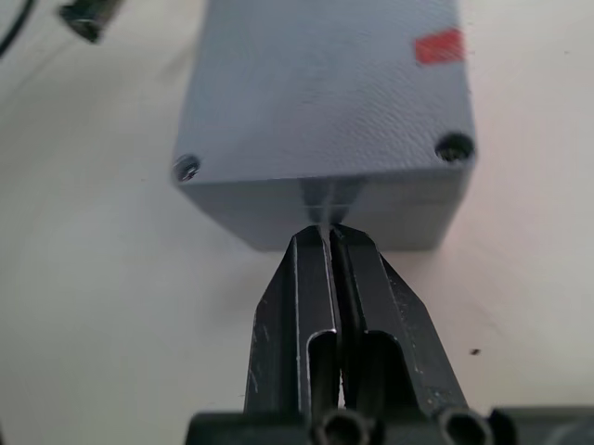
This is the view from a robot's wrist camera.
**nearer the camera? the spot at (496, 267) or the spot at (216, 87)**
spot at (216, 87)

**I'm trying to figure out if the spot at (276, 101) or the spot at (389, 324) is closer to the camera. Which?**
spot at (389, 324)

**Estimate how far the spot at (216, 87) lies from the spot at (276, 101) in the physical scene. Answer in metres. Just the number.**
0.018

**What depth does the camera see the spot at (223, 19) at? Answer in metres. Just the number.**
0.101

**Find the depth of the spot at (182, 136). Answer in metres. Just the number.**
0.089

**what is distance of the spot at (403, 121) to the camera
Answer in metres. Just the number.**
0.073

